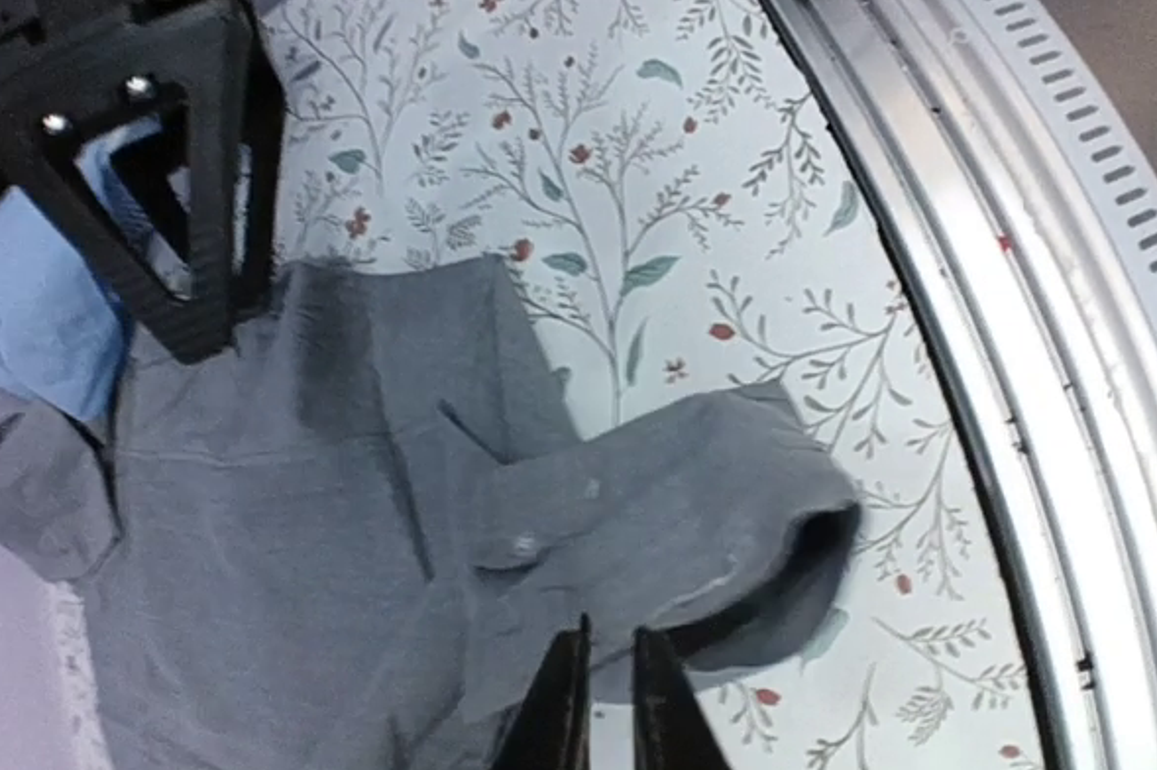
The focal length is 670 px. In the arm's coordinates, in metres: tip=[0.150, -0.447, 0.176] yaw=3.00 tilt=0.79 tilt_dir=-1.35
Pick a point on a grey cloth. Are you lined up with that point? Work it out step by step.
Grey cloth: pixel (368, 513)
Spot straight below the gripper: (736, 577)
Gap right in the image: about -0.184 m
Gap up in the image: about 0.016 m
Image right, in the arm's axes = (cos(yaw), sin(yaw)) = (cos(3.00), sin(3.00)) = (-0.990, 0.141)
Image up, in the arm's axes = (-sin(yaw), cos(yaw)) = (-0.141, -0.990)
Move = gap right * image right + gap up * image up = -0.184 * (-0.990, 0.141) + 0.016 * (-0.141, -0.990) = (0.180, -0.042) m
Goal = tip + move = (0.150, -0.447) + (0.180, -0.042) = (0.330, -0.489) m
Length of the move = sqrt(0.180^2 + (-0.042)^2) = 0.185 m
Lined up (within 0.02 m)? 0.185 >= 0.02, so no
